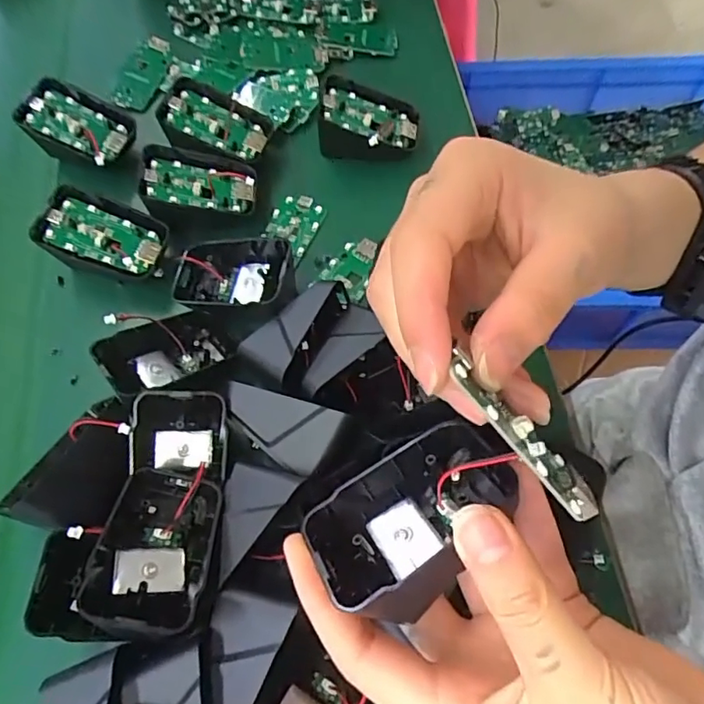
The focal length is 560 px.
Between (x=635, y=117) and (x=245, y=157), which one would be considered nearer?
(x=245, y=157)

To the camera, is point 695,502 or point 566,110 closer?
point 695,502

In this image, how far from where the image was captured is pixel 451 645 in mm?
199

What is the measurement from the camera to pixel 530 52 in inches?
72.78

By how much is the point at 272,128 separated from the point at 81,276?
0.161 m

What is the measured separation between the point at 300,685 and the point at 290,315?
17.3cm

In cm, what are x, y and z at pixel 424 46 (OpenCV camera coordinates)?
(5.7, -24.1, 43.9)

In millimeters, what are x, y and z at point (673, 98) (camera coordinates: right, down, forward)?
(467, -368, 809)

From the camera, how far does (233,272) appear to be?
33.7 cm

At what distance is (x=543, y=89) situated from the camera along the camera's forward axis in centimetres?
80.0

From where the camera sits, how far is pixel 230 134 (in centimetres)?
37.1

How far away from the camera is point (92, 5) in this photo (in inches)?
21.12

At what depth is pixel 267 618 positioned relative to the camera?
8.92 inches

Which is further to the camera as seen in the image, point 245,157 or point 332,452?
point 245,157

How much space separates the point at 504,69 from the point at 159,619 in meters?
0.799

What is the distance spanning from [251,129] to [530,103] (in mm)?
592

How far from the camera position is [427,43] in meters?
0.442

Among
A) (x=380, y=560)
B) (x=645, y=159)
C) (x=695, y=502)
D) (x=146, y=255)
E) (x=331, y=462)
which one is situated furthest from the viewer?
(x=645, y=159)

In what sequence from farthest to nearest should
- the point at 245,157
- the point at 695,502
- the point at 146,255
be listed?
the point at 245,157 > the point at 146,255 > the point at 695,502

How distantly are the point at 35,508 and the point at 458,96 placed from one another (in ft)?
1.225

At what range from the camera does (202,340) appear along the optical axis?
0.326 meters

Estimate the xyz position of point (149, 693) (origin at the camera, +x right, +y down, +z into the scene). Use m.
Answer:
(-0.081, 0.136, 0.222)

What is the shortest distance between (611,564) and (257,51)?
410mm
